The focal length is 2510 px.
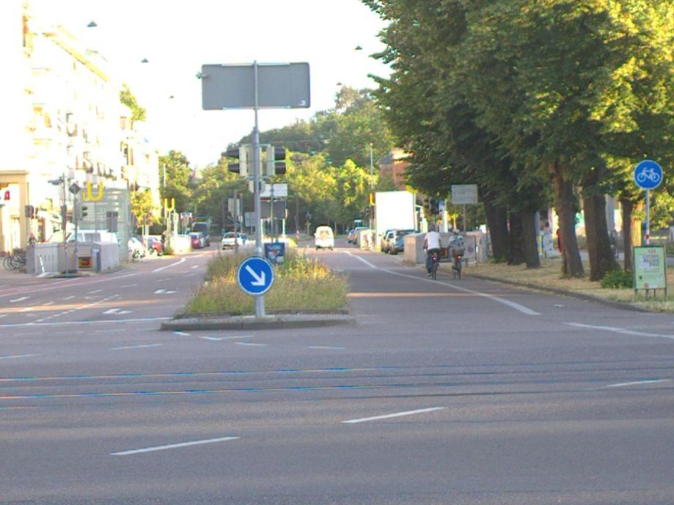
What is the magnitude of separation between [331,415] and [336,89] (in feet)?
85.9

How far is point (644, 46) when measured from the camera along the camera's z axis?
5701 centimetres

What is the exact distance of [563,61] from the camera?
60611mm

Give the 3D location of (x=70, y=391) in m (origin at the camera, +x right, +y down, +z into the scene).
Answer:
(-2.62, 1.35, 24.68)

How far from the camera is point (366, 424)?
19.7 metres

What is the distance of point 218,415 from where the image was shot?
2055cm

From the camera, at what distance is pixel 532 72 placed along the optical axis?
210 feet

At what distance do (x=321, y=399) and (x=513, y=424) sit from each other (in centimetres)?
355

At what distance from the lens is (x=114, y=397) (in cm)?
2362

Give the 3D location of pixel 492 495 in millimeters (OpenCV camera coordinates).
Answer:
(925, 1437, 14914)

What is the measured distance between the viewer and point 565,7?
58.8 meters

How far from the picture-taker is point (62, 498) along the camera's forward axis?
14967 mm

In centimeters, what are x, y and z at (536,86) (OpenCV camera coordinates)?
(509, -420, 6423)

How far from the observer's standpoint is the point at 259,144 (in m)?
46.2

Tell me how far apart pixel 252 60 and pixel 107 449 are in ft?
94.1

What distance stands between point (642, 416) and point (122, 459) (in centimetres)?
475

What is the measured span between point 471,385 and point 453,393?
801mm

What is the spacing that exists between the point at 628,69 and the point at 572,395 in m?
36.1
